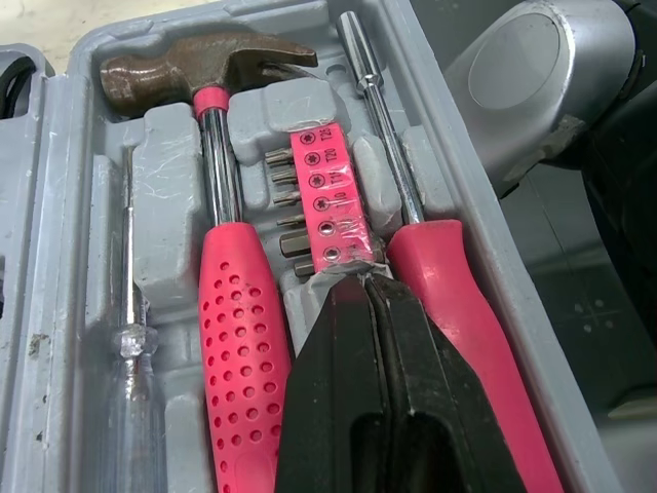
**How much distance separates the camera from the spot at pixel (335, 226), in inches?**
About 4.0 in from the camera.

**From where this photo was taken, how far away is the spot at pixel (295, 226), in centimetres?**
Its depth is about 11.2 cm.

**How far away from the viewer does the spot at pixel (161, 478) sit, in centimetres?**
About 8.8 cm.

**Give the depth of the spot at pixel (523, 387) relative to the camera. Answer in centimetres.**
The spot at pixel (523, 387) sits about 8.2 cm away.

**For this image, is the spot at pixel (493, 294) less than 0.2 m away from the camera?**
yes

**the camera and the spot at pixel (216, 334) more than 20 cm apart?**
no

